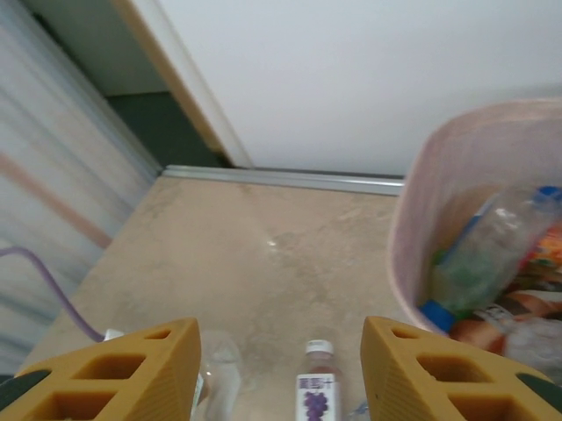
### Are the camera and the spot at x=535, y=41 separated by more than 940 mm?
no

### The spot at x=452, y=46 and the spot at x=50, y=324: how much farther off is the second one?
by 349 mm

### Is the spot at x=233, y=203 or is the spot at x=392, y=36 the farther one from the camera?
That would be the spot at x=233, y=203.

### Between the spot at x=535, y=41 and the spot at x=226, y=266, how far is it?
About 612 mm.

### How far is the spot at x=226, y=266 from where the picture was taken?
It's roughly 706 mm from the lens.

